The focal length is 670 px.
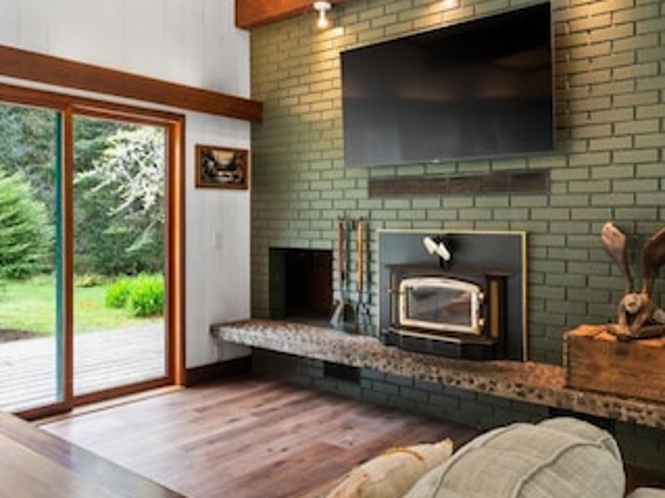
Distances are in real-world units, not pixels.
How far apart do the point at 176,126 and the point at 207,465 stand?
248 centimetres

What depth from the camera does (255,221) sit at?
524 cm

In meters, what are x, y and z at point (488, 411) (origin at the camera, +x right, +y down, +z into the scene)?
(0.89, 0.94, 3.99)

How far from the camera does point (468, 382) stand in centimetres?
351

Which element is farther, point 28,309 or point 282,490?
point 28,309

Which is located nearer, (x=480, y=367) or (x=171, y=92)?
(x=480, y=367)

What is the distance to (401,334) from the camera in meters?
4.05

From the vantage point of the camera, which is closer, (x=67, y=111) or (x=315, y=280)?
(x=67, y=111)

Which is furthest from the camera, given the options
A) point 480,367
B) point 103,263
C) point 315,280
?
point 315,280

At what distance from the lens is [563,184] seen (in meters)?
3.72

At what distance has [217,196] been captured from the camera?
497 centimetres

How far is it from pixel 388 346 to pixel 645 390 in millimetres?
1476

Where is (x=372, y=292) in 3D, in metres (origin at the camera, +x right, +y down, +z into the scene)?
(0.25, 0.29, 4.55)

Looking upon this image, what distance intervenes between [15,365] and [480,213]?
9.64 ft

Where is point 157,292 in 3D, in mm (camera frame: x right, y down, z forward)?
(-1270, 315, 4710)

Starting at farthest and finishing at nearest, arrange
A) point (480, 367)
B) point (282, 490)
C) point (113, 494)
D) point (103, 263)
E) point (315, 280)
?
point (315, 280)
point (103, 263)
point (480, 367)
point (282, 490)
point (113, 494)

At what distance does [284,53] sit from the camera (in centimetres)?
498

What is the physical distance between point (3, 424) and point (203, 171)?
107 inches

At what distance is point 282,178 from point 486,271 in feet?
5.87

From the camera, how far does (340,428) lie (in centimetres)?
396

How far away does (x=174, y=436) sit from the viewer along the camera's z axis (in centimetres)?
368

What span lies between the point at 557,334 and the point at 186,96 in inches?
111

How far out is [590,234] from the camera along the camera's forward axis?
363 cm
